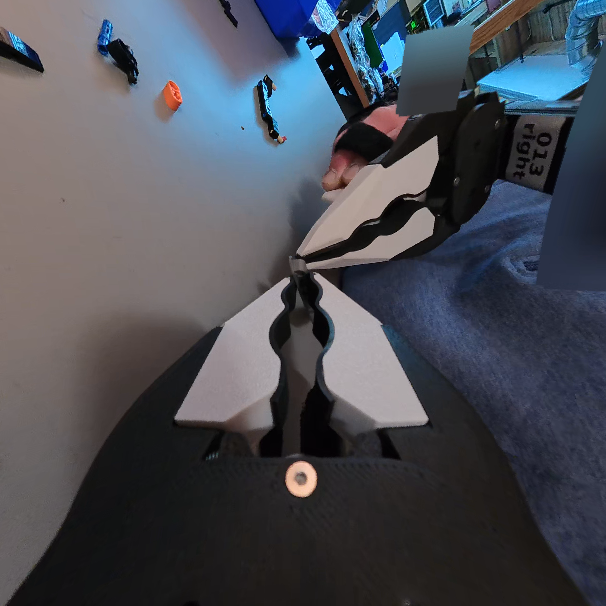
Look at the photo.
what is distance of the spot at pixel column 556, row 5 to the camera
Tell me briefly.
4002 mm or so.

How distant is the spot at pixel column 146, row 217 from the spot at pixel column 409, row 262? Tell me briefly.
Roughly 218 mm.

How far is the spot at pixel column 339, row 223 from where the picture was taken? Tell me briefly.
Estimated at 141 mm.

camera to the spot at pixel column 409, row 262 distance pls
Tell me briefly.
Around 248 mm.

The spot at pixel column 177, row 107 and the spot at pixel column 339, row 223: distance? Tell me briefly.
I get 140 mm.

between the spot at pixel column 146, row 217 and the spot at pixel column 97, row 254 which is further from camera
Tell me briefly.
the spot at pixel column 146, row 217

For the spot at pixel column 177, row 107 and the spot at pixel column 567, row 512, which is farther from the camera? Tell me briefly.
It's the spot at pixel column 177, row 107.

